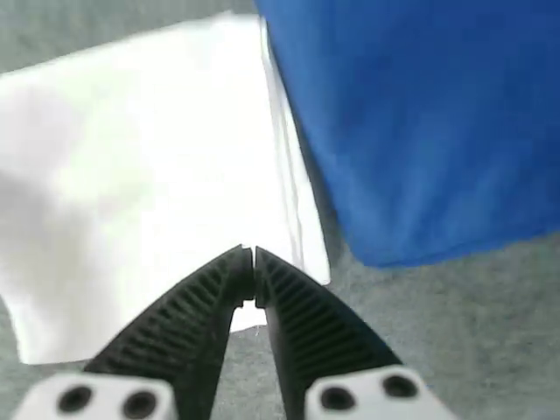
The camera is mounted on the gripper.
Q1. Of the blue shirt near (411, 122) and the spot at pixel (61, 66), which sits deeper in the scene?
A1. the spot at pixel (61, 66)

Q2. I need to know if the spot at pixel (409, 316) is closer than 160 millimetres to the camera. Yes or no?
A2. no

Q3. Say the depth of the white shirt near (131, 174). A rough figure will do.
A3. 193 millimetres

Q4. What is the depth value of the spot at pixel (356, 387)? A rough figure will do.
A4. 76 millimetres

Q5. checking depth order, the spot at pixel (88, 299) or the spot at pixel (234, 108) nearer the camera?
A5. the spot at pixel (234, 108)

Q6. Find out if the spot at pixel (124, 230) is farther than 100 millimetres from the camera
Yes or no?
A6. yes

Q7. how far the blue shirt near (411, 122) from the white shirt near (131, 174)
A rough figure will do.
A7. 130 millimetres

